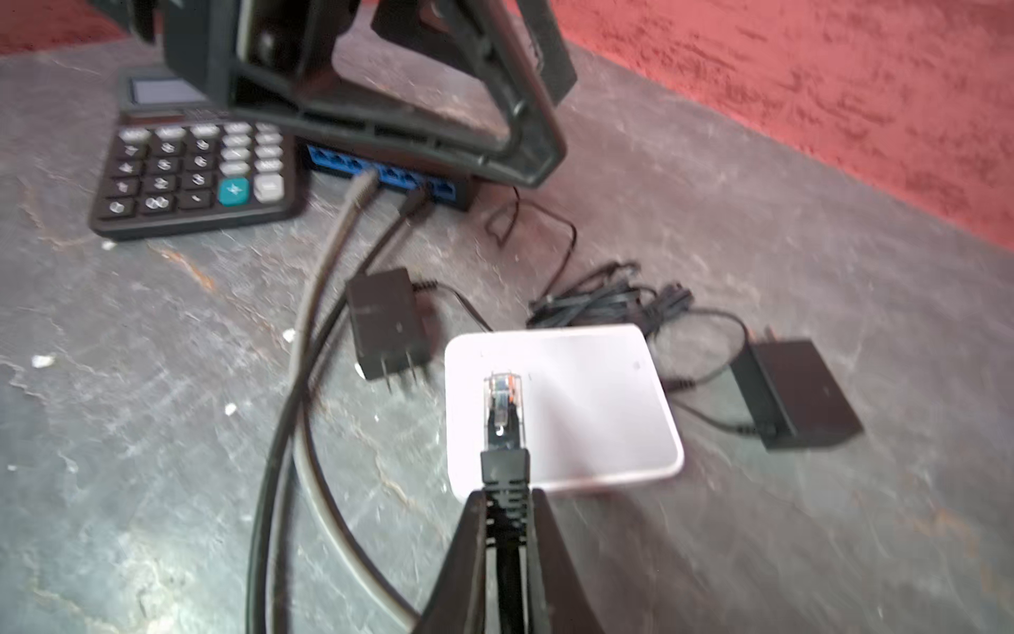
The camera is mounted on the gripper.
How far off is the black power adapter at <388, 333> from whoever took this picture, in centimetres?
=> 17.8
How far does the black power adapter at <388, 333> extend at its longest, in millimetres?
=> 53
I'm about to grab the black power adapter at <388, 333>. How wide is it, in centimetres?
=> 3.4
